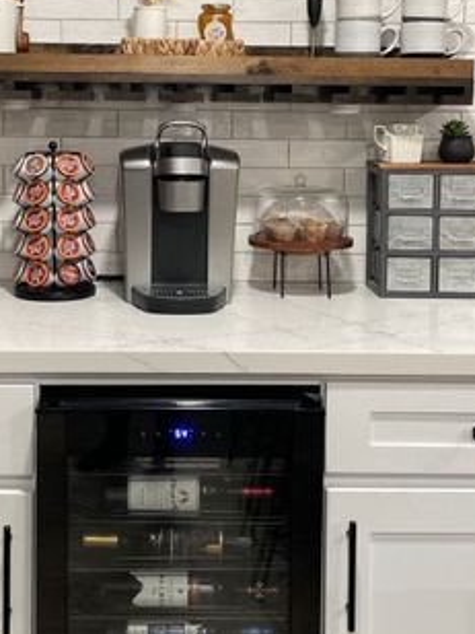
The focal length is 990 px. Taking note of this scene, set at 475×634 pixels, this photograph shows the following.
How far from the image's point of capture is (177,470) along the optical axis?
188cm

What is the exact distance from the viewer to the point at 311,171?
249 cm

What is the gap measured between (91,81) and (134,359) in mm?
699

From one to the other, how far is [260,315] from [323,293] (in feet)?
0.98

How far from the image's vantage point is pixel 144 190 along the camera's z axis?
2.14 meters

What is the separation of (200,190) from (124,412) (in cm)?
56

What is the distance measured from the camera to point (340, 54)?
2.27m

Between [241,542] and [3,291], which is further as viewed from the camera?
[3,291]

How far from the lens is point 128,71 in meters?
2.14

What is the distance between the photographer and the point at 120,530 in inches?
75.2

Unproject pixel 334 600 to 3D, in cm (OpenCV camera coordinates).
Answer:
(18, 53, 196)

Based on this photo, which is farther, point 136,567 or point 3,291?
point 3,291

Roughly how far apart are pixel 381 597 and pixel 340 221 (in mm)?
905

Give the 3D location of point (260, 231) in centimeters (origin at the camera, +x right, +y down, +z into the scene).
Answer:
(5, -20, 230)

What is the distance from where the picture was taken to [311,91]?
2.37 metres

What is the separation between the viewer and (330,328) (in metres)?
2.06

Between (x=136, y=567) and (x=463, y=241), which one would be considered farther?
(x=463, y=241)

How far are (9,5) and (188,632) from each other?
1.37 meters

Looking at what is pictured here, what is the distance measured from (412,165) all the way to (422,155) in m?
0.21

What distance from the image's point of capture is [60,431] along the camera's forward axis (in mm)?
1820

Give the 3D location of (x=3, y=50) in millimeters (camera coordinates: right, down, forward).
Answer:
(-527, -597, 2140)
